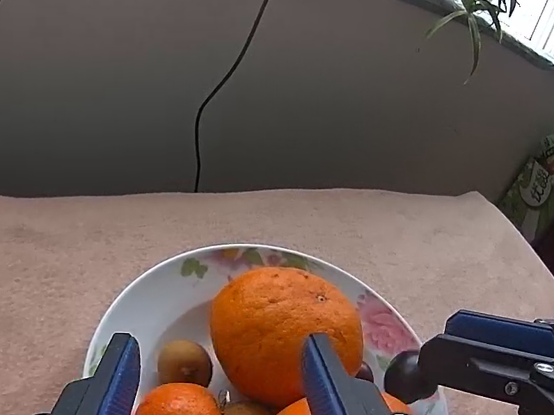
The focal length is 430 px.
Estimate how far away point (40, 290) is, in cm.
22.3
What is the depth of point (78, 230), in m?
0.263
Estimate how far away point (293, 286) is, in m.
0.184
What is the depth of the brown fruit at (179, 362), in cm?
19.1
